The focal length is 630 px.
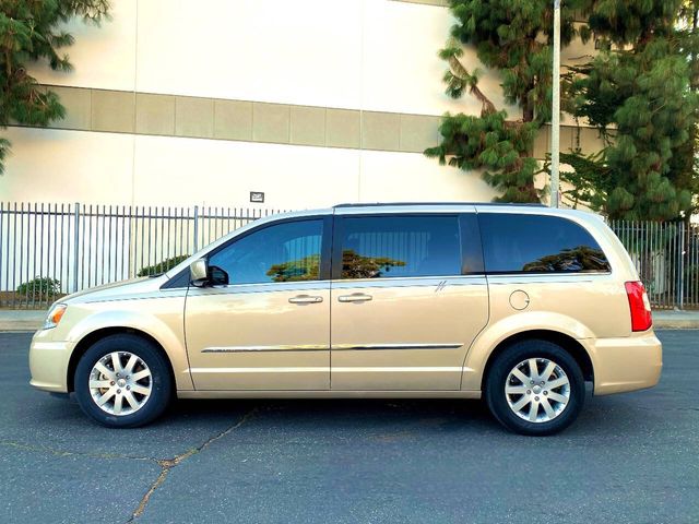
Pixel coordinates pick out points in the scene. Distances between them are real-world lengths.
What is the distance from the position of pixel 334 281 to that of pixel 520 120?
578 inches

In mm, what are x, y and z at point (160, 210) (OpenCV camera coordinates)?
(-5147, -1409, 17125)

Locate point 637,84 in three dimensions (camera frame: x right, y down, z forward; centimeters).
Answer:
(729, -450, 1597)

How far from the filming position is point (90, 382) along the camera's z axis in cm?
520

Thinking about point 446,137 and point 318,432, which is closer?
point 318,432

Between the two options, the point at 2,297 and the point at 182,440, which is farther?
the point at 2,297

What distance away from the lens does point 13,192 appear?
16484 mm

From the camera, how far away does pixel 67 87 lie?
16547mm

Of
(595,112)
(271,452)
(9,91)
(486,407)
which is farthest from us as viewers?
(595,112)

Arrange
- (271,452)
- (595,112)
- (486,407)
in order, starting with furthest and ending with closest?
1. (595,112)
2. (486,407)
3. (271,452)

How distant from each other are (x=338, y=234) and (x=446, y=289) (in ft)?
3.35

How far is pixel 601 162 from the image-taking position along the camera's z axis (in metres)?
18.0

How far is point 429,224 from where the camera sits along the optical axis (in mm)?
5406

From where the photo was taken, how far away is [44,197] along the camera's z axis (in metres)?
16.6

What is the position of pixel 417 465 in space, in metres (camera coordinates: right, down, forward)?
(0.49, 1.45, 4.50)

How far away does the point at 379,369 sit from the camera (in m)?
5.15

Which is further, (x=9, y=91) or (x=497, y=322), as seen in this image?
(x=9, y=91)

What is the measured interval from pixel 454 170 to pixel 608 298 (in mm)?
13821

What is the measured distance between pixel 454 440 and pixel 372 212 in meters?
2.01

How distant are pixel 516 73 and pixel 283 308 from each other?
47.6 feet

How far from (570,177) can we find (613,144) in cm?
142

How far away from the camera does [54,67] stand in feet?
52.4

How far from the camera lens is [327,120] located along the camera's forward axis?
1794 centimetres
